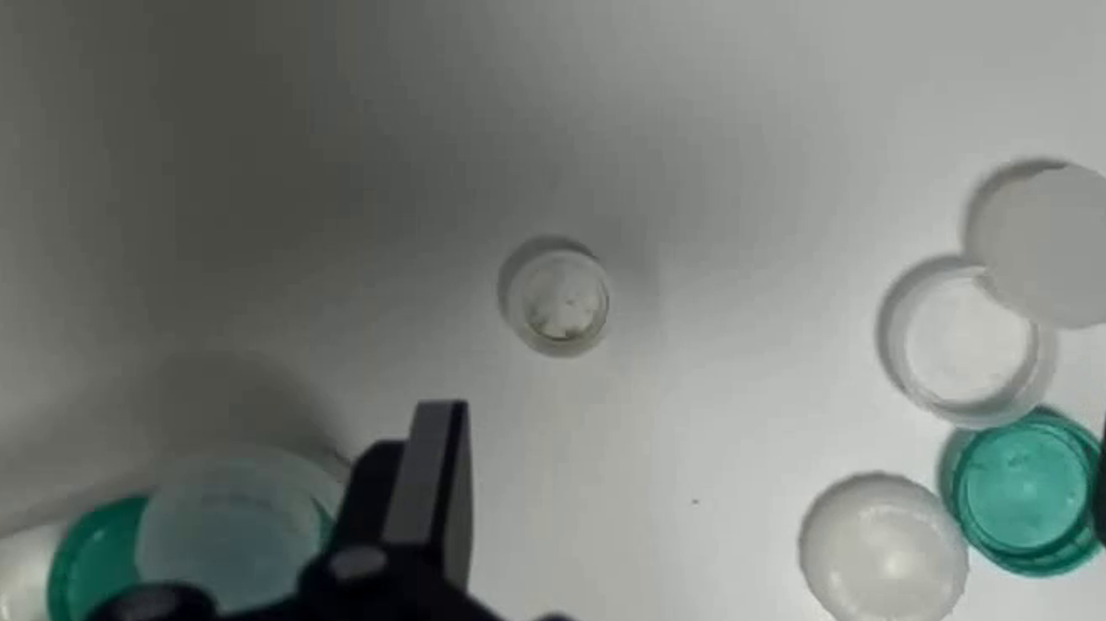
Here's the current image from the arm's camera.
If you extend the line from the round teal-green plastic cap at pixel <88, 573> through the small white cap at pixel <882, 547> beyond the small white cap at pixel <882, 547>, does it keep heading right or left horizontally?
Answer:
right
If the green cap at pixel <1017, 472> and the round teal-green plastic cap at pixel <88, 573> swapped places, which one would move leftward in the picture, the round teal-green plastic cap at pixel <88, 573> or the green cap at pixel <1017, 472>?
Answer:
the green cap
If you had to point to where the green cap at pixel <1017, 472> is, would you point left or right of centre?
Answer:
right
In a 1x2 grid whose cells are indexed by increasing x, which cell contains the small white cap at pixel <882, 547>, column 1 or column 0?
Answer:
column 1
